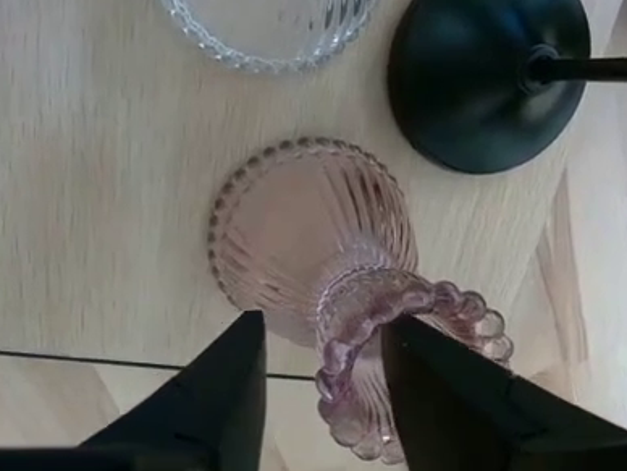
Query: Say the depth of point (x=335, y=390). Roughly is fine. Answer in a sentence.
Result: The camera sees point (x=335, y=390) at a depth of 0.11 metres.
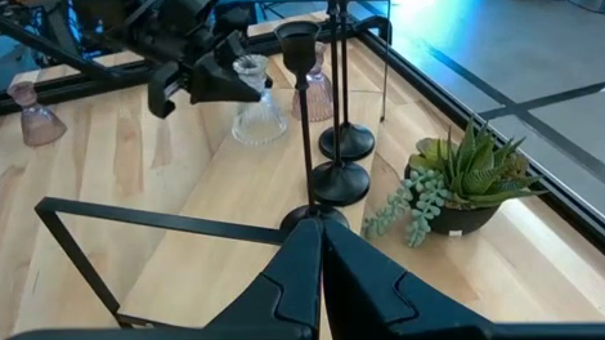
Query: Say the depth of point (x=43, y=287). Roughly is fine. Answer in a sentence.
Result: The camera sees point (x=43, y=287) at a depth of 0.44 metres.
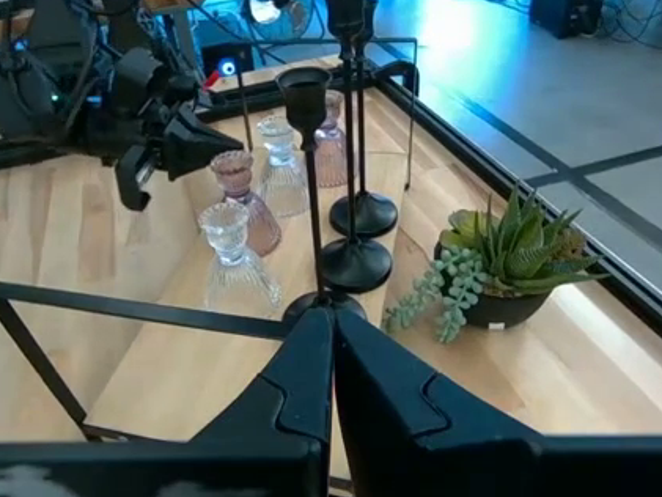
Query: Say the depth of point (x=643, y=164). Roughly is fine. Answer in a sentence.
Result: The camera sees point (x=643, y=164) at a depth of 2.18 metres.
